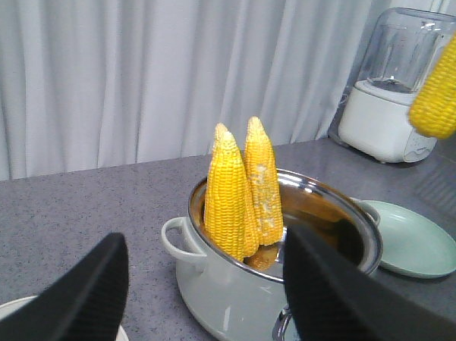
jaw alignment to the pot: Right by 37 millimeters and down by 207 millimeters.
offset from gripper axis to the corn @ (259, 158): Right by 84 millimeters and down by 119 millimeters.
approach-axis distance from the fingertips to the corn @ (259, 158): 385 millimeters.
